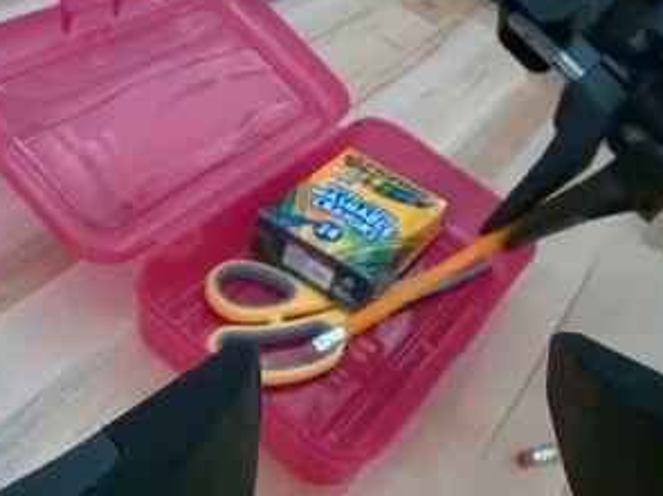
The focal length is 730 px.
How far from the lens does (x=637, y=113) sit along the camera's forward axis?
1.060 feet

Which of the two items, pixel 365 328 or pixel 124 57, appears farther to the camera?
pixel 124 57

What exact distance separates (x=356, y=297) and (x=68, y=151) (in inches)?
6.51

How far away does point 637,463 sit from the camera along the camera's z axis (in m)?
0.08

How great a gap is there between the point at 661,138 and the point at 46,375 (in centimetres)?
29.6

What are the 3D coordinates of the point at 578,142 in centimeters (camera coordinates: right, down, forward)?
(11.3, -4.8, 33.1)

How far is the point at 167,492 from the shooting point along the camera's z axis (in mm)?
65

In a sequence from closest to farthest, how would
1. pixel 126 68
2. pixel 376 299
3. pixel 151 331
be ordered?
pixel 151 331, pixel 376 299, pixel 126 68

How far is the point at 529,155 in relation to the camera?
0.56m

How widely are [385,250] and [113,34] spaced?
205 mm

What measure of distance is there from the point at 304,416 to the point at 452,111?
312mm

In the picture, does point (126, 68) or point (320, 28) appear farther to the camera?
point (320, 28)

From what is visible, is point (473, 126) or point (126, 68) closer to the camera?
point (126, 68)

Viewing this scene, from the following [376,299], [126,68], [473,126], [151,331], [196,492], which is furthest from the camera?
[473,126]

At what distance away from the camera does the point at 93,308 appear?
35.8cm

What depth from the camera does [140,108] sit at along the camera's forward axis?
41.6cm

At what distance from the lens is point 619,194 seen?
32.6 centimetres

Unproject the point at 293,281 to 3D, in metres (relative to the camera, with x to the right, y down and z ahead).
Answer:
(-0.020, 0.018, 0.389)

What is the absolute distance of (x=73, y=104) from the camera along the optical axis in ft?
1.28

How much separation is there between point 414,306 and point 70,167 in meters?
0.20

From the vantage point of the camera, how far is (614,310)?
1.557ft

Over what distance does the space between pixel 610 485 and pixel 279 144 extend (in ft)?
1.22

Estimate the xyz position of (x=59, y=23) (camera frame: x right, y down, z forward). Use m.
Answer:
(-0.150, -0.124, 0.400)
